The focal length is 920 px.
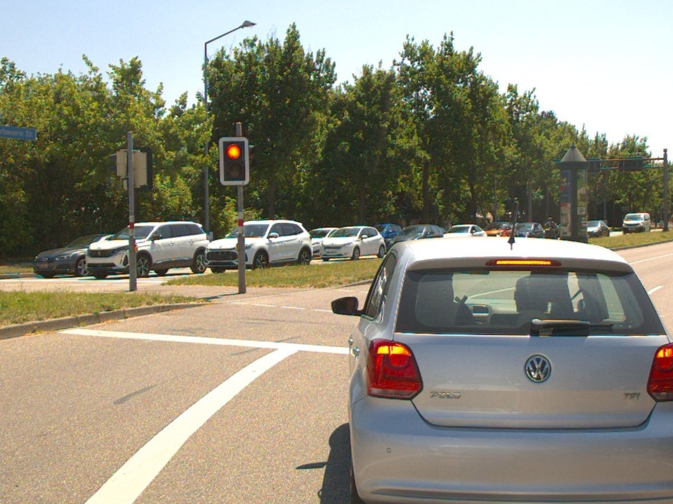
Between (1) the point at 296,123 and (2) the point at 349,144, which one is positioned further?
(2) the point at 349,144

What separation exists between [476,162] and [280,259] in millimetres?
32902

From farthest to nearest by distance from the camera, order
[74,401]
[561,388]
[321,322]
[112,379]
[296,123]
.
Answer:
[296,123] → [321,322] → [112,379] → [74,401] → [561,388]

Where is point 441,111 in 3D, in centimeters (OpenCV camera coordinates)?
(672, -860, 5860)

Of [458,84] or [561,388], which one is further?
[458,84]

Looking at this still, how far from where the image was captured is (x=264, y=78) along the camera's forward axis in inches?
1765

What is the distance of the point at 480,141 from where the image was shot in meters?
59.4

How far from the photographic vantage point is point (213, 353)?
36.6ft

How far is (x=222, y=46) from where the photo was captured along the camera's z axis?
1764 inches

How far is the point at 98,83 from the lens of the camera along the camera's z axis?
122ft

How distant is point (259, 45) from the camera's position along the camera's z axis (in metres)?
44.0

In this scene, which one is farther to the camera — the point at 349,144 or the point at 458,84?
the point at 458,84

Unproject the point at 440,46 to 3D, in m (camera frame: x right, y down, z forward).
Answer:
(7.14, -13.52, 62.73)

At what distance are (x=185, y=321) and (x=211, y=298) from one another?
380 centimetres

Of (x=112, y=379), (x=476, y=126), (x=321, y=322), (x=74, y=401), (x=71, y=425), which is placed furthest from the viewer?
(x=476, y=126)

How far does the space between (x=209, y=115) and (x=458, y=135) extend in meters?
20.6

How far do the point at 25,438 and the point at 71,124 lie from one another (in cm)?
3205

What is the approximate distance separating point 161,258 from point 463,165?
114 feet

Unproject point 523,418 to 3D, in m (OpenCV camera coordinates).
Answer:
(0.81, 0.68, 3.95)

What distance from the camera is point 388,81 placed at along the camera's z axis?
5530cm

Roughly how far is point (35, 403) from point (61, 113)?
33.1 meters

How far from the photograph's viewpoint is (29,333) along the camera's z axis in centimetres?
1276

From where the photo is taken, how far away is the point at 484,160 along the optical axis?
7116 centimetres
